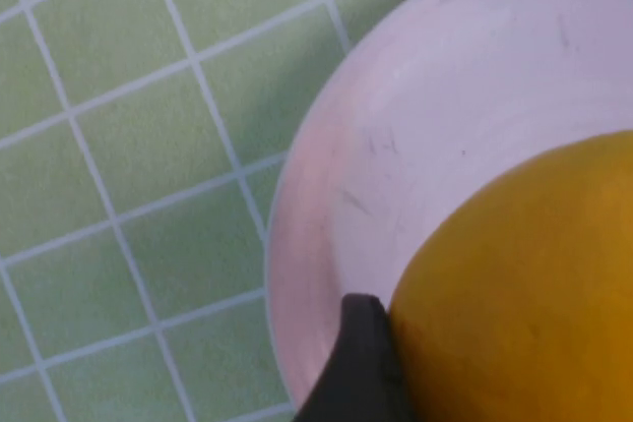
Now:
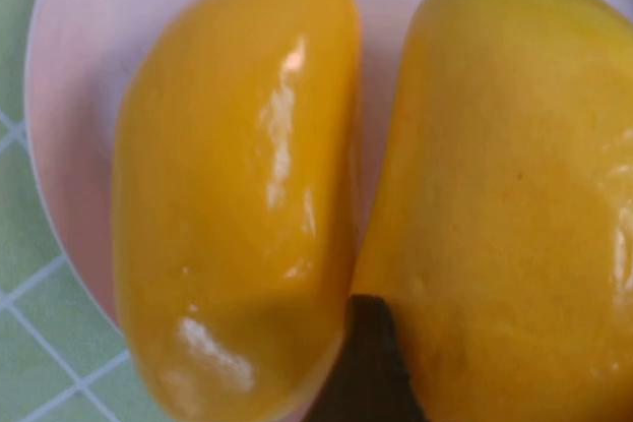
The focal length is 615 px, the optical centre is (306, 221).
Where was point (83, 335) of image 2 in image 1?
[218, 383]
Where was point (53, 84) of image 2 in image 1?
[316, 142]
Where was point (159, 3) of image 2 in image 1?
[429, 100]
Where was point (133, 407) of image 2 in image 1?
out of view
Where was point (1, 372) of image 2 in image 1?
[115, 396]
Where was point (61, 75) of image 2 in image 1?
[324, 136]
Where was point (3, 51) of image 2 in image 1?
[257, 97]
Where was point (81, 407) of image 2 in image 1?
out of view
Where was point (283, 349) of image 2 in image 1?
out of view
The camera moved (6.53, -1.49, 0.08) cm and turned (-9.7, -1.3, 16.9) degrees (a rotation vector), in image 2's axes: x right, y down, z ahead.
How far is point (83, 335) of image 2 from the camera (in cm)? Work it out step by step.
Match in image 1: (218, 383)
Lens distortion: small
Corrected for the turn = (218, 383) rotated by (9.7, 1.3, -16.9) degrees = (269, 292)
Shift in x = 269 - 83 = 186 px
Pixels from centre = 269 - 306 = -37 px
Depth = (focal length · move right - pixels from centre · move ahead) / shift = (615 · 6.53 - (-37) · 0.08) / 186 = (4015.95 - (-2.96)) / 186 = 4018.91 / 186 = 21.6 cm
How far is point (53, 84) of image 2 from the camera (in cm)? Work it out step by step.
Match in image 1: (316, 142)
Lens distortion: small
Corrected for the turn = (316, 142) rotated by (9.7, 1.3, -16.9) degrees = (290, 33)
Shift in x = 290 - 53 = 237 px
Pixels from centre = 290 - 306 = -16 px
Depth = (focal length · move right - pixels from centre · move ahead) / shift = (615 · 6.53 - (-16) · 0.08) / 237 = (4015.95 - (-1.28)) / 237 = 4017.23 / 237 = 17.0 cm
